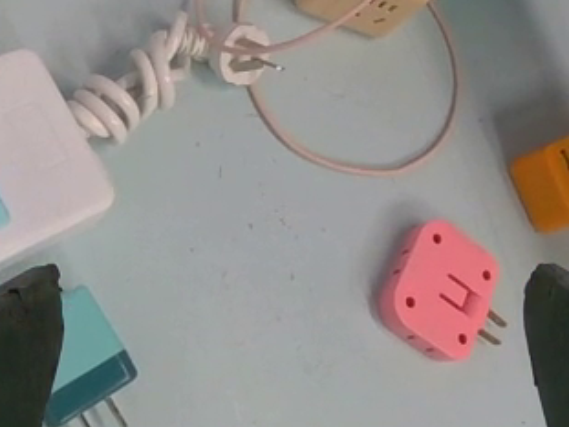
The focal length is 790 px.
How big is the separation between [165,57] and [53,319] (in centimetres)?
23.1

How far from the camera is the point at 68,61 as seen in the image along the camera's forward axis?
0.370 m

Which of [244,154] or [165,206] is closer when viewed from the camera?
[165,206]

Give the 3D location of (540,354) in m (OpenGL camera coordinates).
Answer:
(0.045, -0.025, -0.139)

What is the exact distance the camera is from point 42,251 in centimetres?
34.4

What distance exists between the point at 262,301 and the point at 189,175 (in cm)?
7.0

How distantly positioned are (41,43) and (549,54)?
1.071ft

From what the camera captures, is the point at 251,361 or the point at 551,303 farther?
the point at 251,361

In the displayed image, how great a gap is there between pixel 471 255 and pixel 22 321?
32.8 cm

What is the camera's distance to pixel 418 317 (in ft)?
1.311

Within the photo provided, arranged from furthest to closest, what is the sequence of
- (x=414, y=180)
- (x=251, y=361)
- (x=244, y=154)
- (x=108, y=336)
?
(x=414, y=180) → (x=244, y=154) → (x=251, y=361) → (x=108, y=336)

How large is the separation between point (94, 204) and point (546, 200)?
265 mm

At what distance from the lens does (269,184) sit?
401 mm

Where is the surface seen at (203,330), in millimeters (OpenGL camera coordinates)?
(-37, -54, -367)

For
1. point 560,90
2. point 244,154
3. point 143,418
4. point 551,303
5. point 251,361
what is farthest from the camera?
point 560,90

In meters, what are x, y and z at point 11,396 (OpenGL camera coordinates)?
(-0.042, -0.028, -0.124)

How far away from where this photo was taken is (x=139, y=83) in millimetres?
354

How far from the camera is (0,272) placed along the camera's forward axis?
330 millimetres

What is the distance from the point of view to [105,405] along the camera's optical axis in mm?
339

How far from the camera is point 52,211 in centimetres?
31.9

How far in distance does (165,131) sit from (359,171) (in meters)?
0.108

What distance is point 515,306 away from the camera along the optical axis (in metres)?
0.449
